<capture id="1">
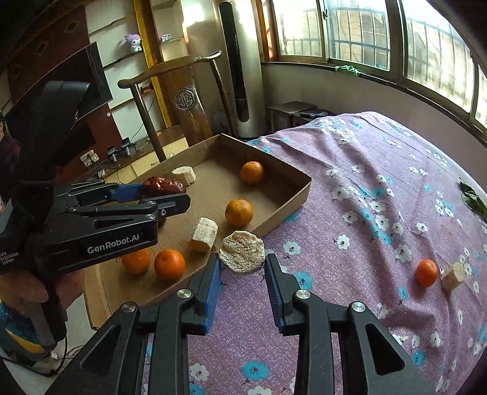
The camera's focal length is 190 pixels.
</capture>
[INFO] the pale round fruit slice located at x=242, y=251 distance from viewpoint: 11.6 centimeters
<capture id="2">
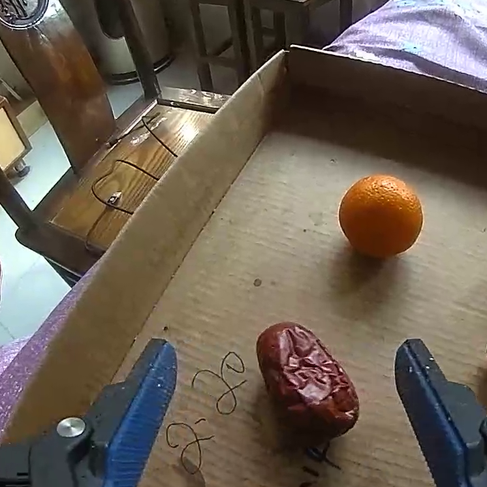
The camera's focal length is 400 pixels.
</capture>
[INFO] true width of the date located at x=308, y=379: 2.5 centimeters
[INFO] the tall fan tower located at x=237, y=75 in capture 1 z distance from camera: 146.7 centimeters
